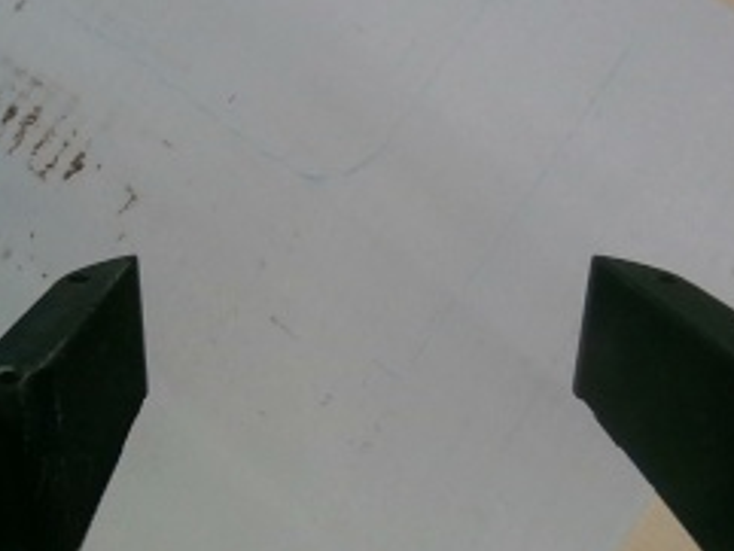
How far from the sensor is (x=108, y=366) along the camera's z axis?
8.7cm

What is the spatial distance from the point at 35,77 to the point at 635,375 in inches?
12.88

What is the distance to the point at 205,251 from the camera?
315 mm

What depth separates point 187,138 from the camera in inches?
12.70

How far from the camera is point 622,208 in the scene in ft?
1.094

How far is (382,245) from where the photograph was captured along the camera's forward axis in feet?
1.056

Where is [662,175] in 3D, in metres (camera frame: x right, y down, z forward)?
(0.143, -0.049, 0.338)

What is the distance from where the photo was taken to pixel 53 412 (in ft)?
0.231

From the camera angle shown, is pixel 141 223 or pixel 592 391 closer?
pixel 592 391

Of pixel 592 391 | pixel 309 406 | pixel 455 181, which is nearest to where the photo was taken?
pixel 592 391

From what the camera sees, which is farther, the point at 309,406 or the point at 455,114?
the point at 455,114

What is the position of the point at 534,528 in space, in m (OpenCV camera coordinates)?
(0.074, 0.113, 0.308)

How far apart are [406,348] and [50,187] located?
0.630 ft

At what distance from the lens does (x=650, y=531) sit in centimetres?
32.1

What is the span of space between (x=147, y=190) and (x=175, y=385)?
96mm

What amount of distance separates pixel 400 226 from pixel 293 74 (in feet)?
0.311

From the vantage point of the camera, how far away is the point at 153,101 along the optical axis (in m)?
0.324

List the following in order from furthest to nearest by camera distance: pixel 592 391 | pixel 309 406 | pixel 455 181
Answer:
pixel 455 181 > pixel 309 406 > pixel 592 391

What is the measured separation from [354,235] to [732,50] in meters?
0.215

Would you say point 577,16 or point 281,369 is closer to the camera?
point 281,369

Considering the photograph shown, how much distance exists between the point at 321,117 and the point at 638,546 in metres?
0.252

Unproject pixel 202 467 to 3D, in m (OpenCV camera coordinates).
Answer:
(-0.076, 0.088, 0.301)

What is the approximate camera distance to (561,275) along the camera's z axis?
326 millimetres
